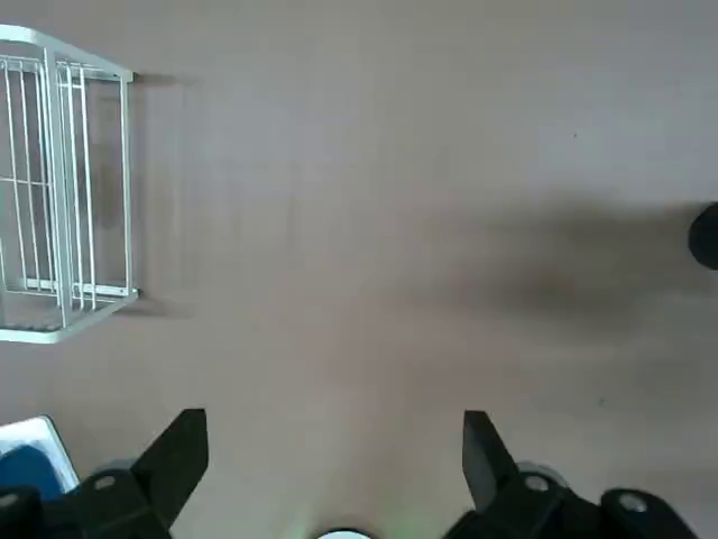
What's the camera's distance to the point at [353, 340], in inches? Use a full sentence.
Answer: The z-distance from the camera to the point at [353, 340] is 25.6 in.
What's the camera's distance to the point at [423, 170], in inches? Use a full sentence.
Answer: The z-distance from the camera to the point at [423, 170] is 23.3 in.
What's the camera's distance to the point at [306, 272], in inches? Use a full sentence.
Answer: The z-distance from the camera to the point at [306, 272] is 24.7 in.
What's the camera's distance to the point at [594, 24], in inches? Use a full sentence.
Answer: The z-distance from the camera to the point at [594, 24] is 21.5 in.
